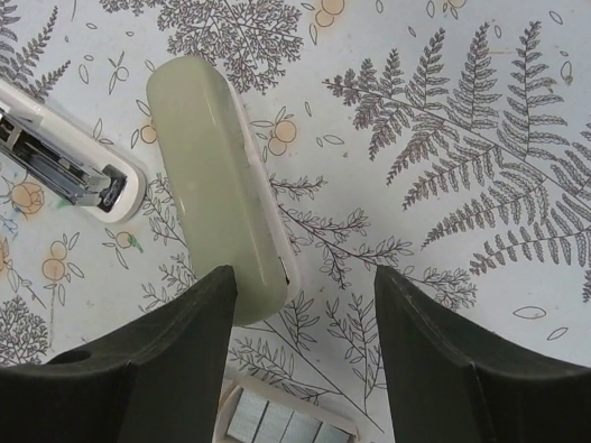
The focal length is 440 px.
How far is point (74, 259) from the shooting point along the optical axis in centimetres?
21.9

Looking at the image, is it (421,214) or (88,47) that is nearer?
(421,214)

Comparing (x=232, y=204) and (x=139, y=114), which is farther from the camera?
(x=139, y=114)

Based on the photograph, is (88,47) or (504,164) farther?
(88,47)

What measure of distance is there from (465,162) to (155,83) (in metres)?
0.127

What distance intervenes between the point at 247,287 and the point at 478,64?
0.131 metres

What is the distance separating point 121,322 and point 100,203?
58mm

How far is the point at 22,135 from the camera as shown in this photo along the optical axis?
0.643 feet

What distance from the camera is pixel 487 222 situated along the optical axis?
0.180 m

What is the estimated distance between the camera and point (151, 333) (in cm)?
8.8

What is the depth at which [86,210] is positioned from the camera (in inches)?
8.57

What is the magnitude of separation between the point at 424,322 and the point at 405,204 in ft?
0.327

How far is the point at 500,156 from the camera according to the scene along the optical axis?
178 millimetres

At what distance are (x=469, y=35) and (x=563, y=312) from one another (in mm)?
120

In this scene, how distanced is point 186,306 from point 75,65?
0.560 ft

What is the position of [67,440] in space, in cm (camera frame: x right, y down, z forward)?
(-2.8, 2.7, 5.4)

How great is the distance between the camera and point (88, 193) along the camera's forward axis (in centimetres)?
18.6

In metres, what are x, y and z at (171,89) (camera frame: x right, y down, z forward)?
(-0.046, -0.049, 0.164)

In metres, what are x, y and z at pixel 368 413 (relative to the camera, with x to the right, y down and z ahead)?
(0.032, 0.084, 0.191)

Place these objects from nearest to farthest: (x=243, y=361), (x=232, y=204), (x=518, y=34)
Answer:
(x=232, y=204), (x=518, y=34), (x=243, y=361)

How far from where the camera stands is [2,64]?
0.742 ft

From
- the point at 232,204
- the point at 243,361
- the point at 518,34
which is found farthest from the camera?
the point at 243,361

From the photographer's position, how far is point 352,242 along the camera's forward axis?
0.191 m
